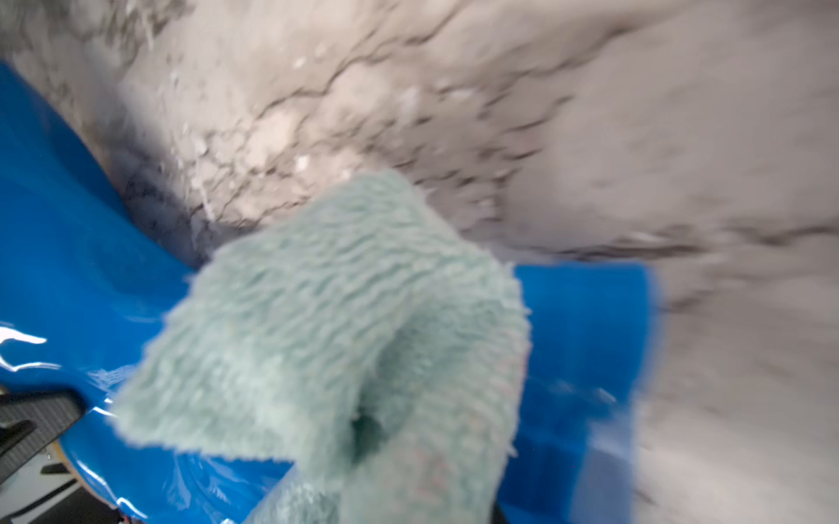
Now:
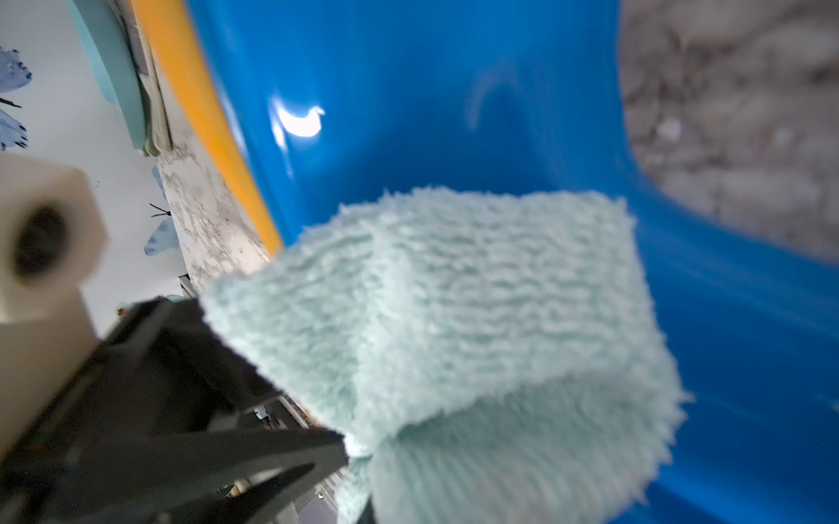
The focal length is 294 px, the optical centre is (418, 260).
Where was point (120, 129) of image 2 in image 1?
out of view
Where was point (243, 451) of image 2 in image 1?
moved
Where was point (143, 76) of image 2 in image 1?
out of view
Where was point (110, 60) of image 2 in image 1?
out of view
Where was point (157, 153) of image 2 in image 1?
out of view
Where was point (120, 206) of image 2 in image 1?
out of view
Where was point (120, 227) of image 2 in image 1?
out of view
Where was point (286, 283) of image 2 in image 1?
moved
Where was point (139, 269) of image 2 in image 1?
out of view
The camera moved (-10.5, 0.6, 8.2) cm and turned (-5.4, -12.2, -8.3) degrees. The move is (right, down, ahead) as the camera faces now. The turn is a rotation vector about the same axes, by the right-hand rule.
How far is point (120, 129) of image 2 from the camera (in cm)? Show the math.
Same point in image 1: out of view, so can't triangulate
Depth by eye ≈ 40.9 cm
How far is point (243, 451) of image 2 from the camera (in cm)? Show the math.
Same point in image 1: it moved, so can't triangulate
Depth by eye ≈ 8.1 cm
